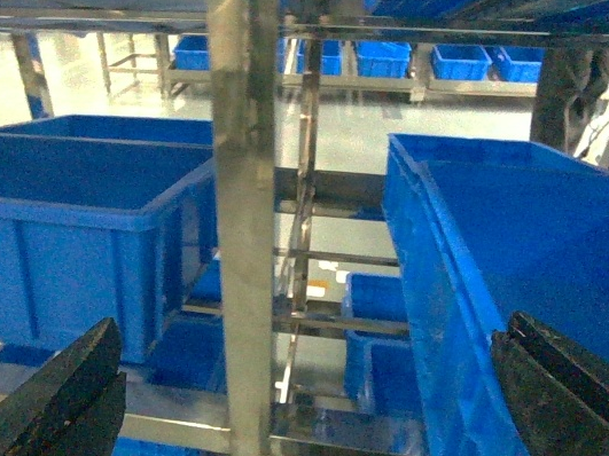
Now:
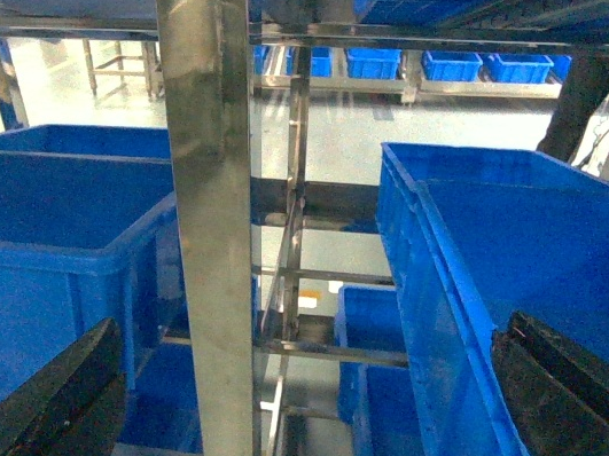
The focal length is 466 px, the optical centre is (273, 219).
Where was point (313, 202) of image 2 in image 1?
[323, 190]
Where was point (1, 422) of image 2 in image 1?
on the gripper
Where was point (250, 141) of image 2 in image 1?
[276, 101]
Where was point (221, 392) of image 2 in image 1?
[245, 323]
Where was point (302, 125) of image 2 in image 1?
[312, 119]
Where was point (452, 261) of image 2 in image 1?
[447, 225]
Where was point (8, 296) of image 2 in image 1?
[56, 251]
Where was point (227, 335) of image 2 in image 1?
[252, 269]
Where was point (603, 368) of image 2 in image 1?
on the gripper
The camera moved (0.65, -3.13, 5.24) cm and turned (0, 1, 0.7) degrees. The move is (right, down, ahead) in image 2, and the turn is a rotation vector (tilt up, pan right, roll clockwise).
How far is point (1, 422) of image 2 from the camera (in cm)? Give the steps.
Same point in image 1: it moves with the camera, so can't triangulate
Estimated depth ≈ 6.8 cm
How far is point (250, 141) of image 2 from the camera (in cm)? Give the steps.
Same point in image 1: (276, 101)
Lens distortion: small
With the camera's turn undone = (276, 101) rotated by (0, -1, -0.7) degrees = (266, 101)
Shift in y = 101 − 141 = -40 px
Pixels from centre = 101 − 219 = -118 px
Depth = (focal length × move down − pixels from centre × move ahead) ÷ shift = (466 × (-3.13) − (-118) × 5.24) ÷ (-40) = (-1458.58 − (-618.32)) ÷ (-40) = -840.26 ÷ (-40) = 21.0 cm
